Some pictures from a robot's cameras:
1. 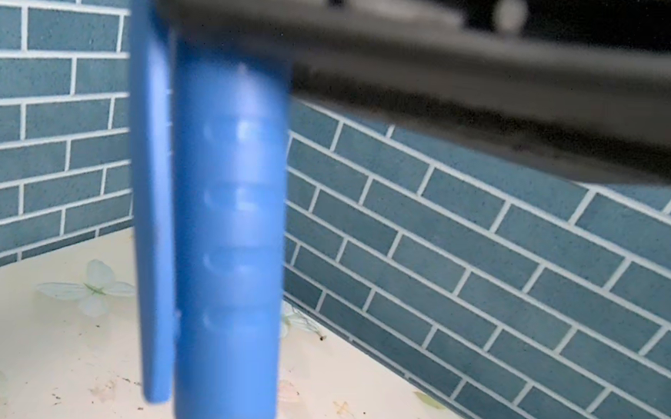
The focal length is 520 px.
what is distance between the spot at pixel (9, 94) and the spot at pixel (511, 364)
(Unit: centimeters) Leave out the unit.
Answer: 63.1
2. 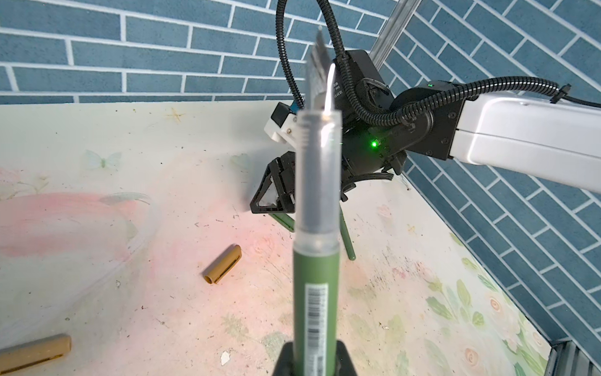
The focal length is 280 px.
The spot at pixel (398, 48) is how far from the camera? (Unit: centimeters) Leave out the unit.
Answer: 70.6
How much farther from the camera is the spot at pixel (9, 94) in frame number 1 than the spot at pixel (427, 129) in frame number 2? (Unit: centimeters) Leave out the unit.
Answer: 25.8
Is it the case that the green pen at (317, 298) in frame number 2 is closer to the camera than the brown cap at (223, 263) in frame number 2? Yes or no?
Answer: yes
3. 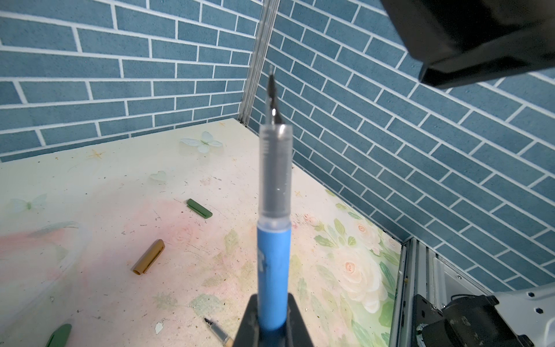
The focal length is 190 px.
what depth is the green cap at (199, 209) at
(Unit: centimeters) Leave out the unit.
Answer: 41.0
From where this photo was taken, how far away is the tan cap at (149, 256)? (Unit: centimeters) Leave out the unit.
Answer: 31.3
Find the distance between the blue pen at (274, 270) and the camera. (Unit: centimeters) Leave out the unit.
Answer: 6.6
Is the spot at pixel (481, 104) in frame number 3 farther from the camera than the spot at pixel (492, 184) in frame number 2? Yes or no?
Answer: no
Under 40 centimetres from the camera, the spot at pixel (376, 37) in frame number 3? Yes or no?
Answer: no
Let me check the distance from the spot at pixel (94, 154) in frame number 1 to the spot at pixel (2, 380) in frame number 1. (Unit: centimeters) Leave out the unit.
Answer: 30.0
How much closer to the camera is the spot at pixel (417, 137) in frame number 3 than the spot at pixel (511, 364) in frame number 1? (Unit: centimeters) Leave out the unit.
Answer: 16.2
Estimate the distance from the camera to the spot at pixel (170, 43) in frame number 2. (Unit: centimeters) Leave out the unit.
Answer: 44.9
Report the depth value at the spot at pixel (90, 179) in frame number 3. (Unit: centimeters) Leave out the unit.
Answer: 38.1
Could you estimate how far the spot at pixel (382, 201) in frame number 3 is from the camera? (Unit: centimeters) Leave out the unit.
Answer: 63.0
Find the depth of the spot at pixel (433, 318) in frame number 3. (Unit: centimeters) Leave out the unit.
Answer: 42.0
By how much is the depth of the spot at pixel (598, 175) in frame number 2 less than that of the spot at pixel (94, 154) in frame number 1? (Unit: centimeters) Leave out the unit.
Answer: 43.7
